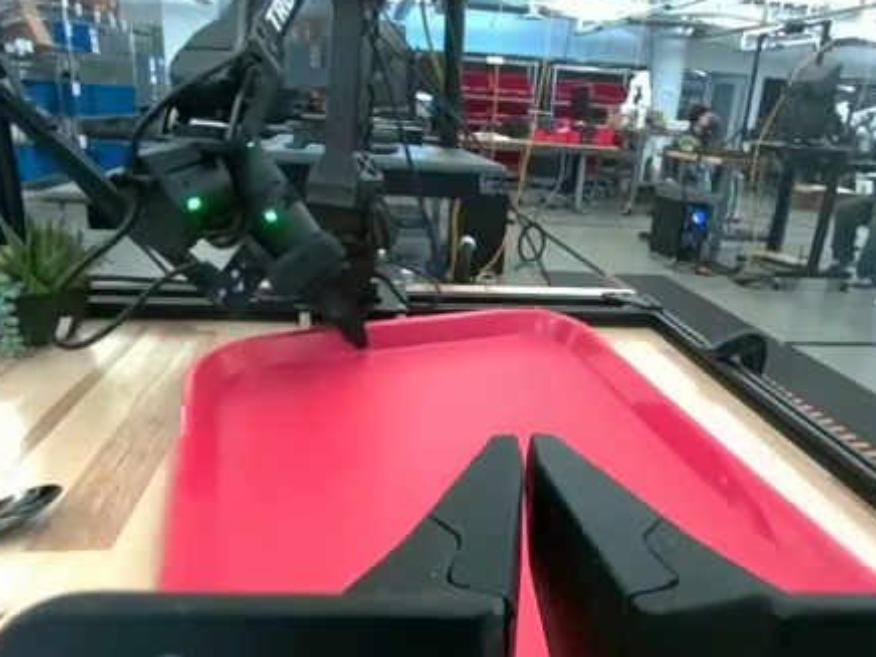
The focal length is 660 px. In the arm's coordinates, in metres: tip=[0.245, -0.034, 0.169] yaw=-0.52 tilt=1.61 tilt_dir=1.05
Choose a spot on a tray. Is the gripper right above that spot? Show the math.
Tray: pixel (336, 430)
Spot straight below the gripper: below the picture
Error right in the picture ≈ -0.095 m
Error up in the picture ≈ 0.344 m
Picture right, in the arm's axes = (cos(yaw), sin(yaw)) = (cos(-0.52), sin(-0.52)) = (0.868, -0.497)
Picture up, in the arm's axes = (-sin(yaw), cos(yaw)) = (0.497, 0.868)
Move = error right × picture right + error up × picture up = -0.095 × (0.868, -0.497) + 0.344 × (0.497, 0.868) = (0.089, 0.346) m
Goal = tip + move = (0.245, -0.034) + (0.089, 0.346) = (0.334, 0.312) m
Length of the move = √(0.089² + 0.346²) = 0.357 m
Lined up (within 0.02 m)? 0.357 ≥ 0.02, so no
